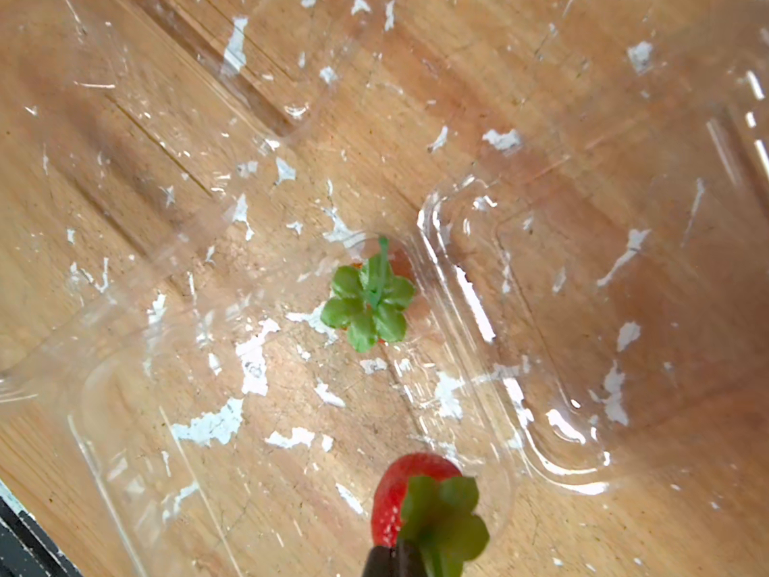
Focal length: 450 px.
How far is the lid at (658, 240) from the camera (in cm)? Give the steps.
True size ≈ 10.8 cm
Endpoints: (595, 99), (744, 432)
Apparent size = √((744 - 595)² + (432 - 99)²) = 365 px
Depth = focal length · true size / apparent size = 450 · 10.8 / 365 = 13.3 cm
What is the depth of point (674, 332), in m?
0.145
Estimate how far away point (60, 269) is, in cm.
20.0
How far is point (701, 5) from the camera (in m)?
0.131
